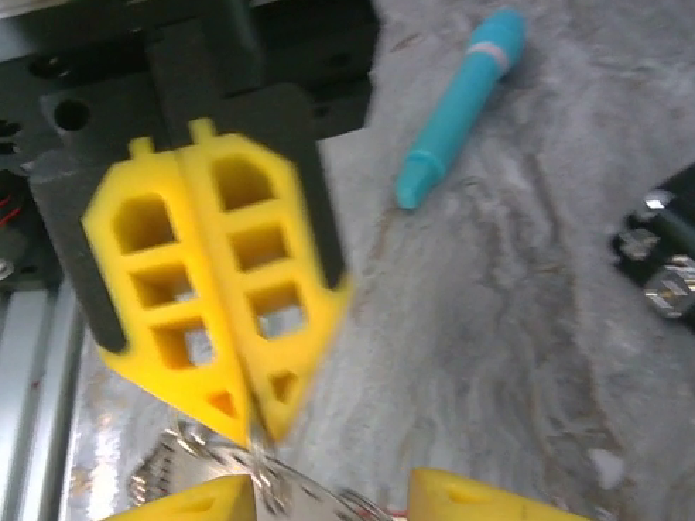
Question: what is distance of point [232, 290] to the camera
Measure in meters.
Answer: 0.104 m.

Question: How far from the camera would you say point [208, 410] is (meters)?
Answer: 0.107 m.

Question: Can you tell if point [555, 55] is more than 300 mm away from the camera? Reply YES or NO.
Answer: YES.

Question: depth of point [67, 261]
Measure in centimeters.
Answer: 10.0 cm.

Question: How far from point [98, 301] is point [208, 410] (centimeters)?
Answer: 3.0 cm.

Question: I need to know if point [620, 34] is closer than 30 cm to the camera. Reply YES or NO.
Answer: NO.

